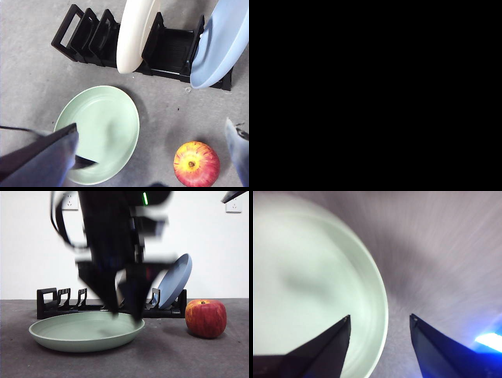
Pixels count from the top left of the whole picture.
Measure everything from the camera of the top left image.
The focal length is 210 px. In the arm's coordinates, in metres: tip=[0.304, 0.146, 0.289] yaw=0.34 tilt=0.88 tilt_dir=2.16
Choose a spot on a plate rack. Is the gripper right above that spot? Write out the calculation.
Plate rack: pixel (169, 50)
Where the gripper would land: (193, 169)
Gap right in the image ~ -0.038 m
Gap up in the image ~ 0.250 m
Image right, in the arm's axes = (cos(yaw), sin(yaw)) = (cos(0.34), sin(0.34)) = (0.943, 0.333)
Image up, in the arm's axes = (-sin(yaw), cos(yaw)) = (-0.333, 0.943)
Move = gap right * image right + gap up * image up = -0.038 * (0.943, 0.333) + 0.250 * (-0.333, 0.943) = (-0.119, 0.223) m
New position = tip + move = (0.304, 0.146) + (-0.119, 0.223) = (0.185, 0.369) m
Distance to move = sqrt((-0.119)**2 + 0.223**2) = 0.253 m
Lined up (within 0.02 m)? 0.253 >= 0.02, so no
